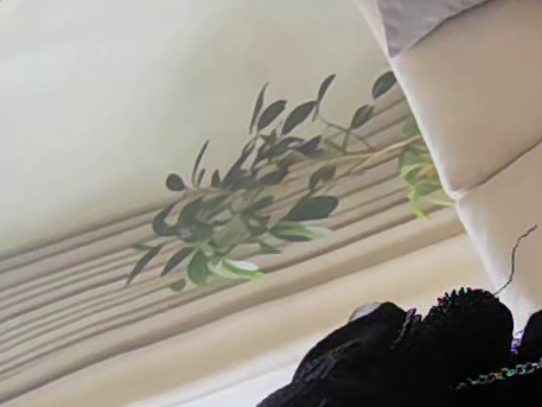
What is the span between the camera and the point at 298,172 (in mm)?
704

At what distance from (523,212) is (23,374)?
532mm

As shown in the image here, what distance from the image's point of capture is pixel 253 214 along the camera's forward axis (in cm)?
69.7

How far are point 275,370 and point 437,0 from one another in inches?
17.54

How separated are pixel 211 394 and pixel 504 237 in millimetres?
296

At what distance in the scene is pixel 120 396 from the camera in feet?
2.09

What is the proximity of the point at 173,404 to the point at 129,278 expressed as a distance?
0.17 metres

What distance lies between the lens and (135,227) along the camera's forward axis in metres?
0.77

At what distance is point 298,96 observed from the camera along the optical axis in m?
0.77

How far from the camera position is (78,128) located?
3.041ft

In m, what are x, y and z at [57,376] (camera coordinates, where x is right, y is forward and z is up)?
(-0.208, 0.694, -0.176)

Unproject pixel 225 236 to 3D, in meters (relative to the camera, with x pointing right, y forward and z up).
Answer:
(-0.042, 0.698, -0.036)

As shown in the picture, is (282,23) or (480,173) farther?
(282,23)

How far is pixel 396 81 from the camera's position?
2.359 ft

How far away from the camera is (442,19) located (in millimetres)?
723

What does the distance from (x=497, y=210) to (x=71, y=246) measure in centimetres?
48.4

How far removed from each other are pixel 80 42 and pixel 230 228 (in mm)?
456

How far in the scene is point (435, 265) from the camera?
56.4 centimetres

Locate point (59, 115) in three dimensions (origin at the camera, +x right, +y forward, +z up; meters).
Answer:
(-0.263, 0.962, 0.106)
